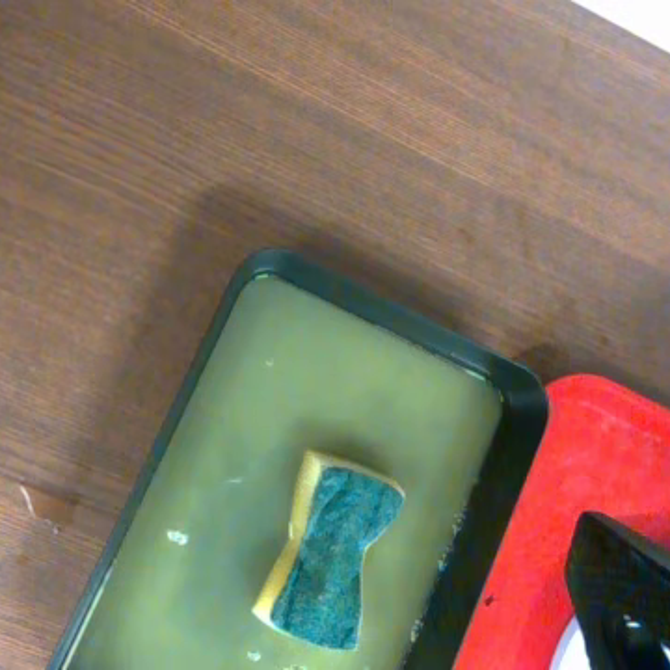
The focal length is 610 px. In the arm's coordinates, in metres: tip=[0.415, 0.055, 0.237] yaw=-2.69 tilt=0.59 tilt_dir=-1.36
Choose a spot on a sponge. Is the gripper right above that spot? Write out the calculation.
Sponge: pixel (345, 509)
Spot straight below the gripper: (202, 445)
Error right in the image ~ 0.074 m
Error up in the image ~ -0.031 m
Image right, in the arm's axes = (cos(yaw), sin(yaw)) = (cos(-2.69), sin(-2.69)) = (-0.900, -0.436)
Image up, in the arm's axes = (-sin(yaw), cos(yaw)) = (0.436, -0.900)
Move = error right * image right + error up * image up = 0.074 * (-0.900, -0.436) + (-0.031) * (0.436, -0.900) = (-0.080, -0.004) m
New position = tip + move = (0.415, 0.055) + (-0.080, -0.004) = (0.335, 0.051) m
Distance to move = sqrt((-0.080)**2 + (-0.004)**2) = 0.080 m
Lined up (within 0.02 m)? 0.080 >= 0.02, so no
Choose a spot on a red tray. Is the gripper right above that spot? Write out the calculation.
Red tray: pixel (631, 464)
Spot straight below the gripper: (202, 445)
Error right in the image ~ 0.269 m
Error up in the image ~ -0.012 m
Image right, in the arm's axes = (cos(yaw), sin(yaw)) = (cos(-2.69), sin(-2.69)) = (-0.900, -0.436)
Image up, in the arm's axes = (-sin(yaw), cos(yaw)) = (0.436, -0.900)
Move = error right * image right + error up * image up = 0.269 * (-0.900, -0.436) + (-0.012) * (0.436, -0.900) = (-0.247, -0.106) m
New position = tip + move = (0.415, 0.055) + (-0.247, -0.106) = (0.168, -0.051) m
Distance to move = sqrt((-0.247)**2 + (-0.106)**2) = 0.269 m
Lined up (within 0.02 m)? 0.269 >= 0.02, so no
